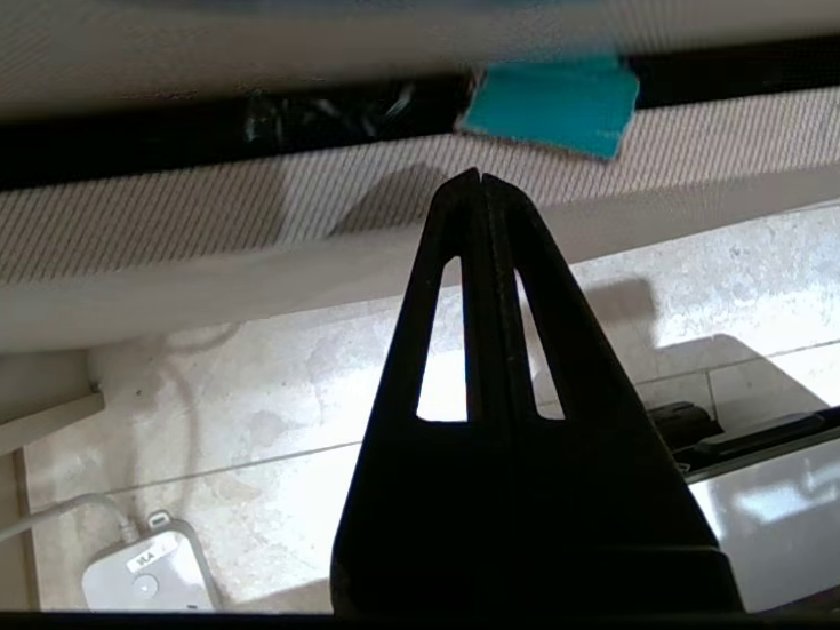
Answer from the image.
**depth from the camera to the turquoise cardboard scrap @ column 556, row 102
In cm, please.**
about 13.0 centimetres

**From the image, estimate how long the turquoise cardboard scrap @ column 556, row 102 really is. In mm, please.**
about 27 millimetres

